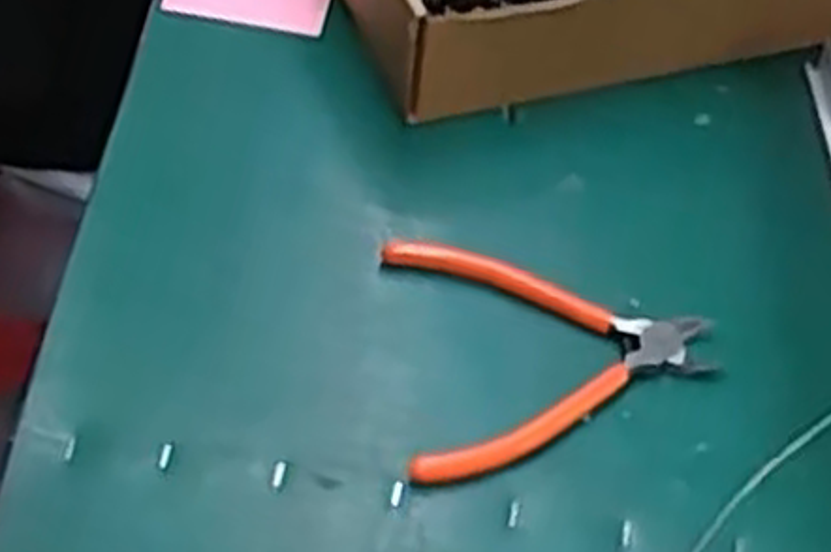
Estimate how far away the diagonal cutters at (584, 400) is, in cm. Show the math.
Edges: (382, 247), (713, 371)
Actual span: about 15.1 cm
Span in the image = sqrt((713 - 382)^2 + (371 - 247)^2) = 353 px
Focal length: about 1360 px
Distance = focal length * actual span / span in the image = 1360 * 15.1 / 353 = 58.2 cm
